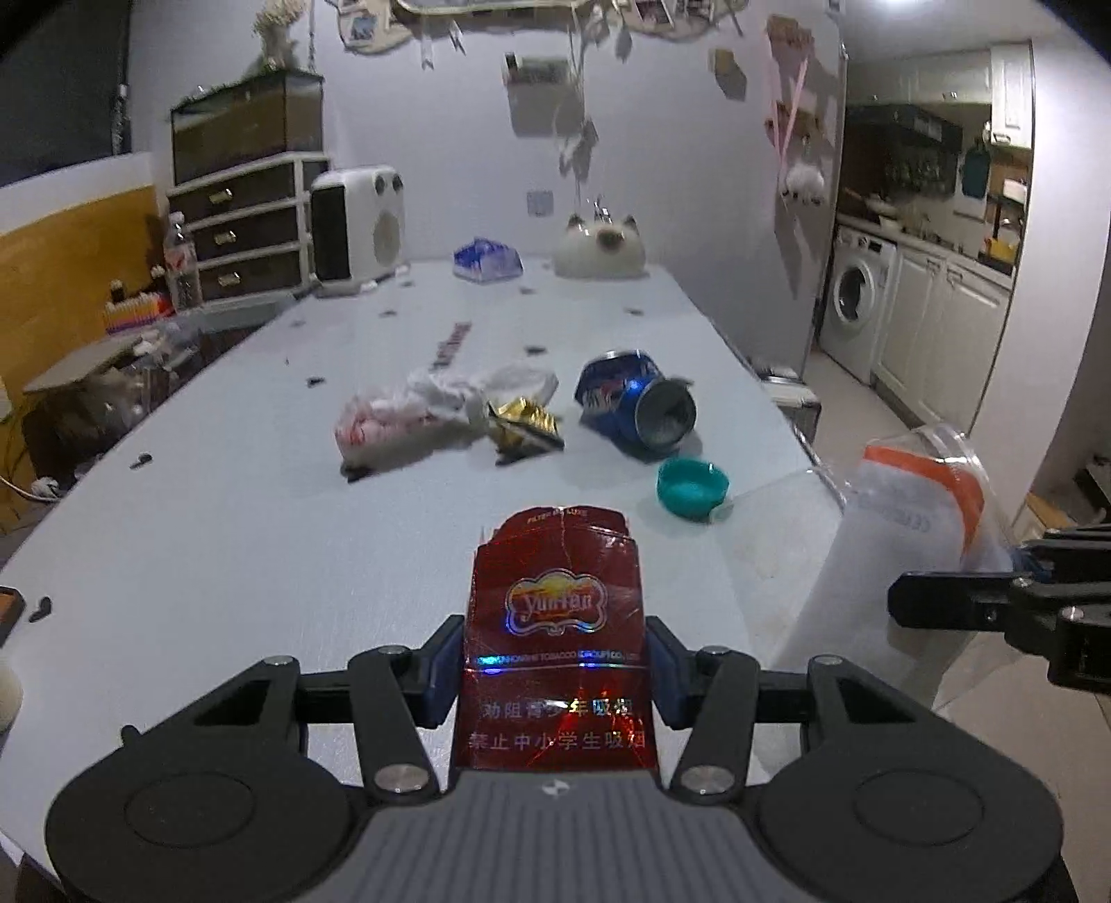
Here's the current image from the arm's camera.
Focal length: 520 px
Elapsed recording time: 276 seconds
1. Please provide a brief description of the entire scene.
A gripper holds a red packet above a long white table in a domestic interior. Various discarded items, including crumpled wrappers and plastic, are scattered across the tabletop. A set of drawers stands on the left, and a kitchen area is visible through an opening on the right.
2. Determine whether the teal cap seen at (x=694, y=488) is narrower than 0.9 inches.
no
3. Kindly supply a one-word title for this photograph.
Clutter
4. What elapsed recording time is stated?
The stated elapsed recording time is 276 seconds.
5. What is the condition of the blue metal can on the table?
Crushed and lying on its side
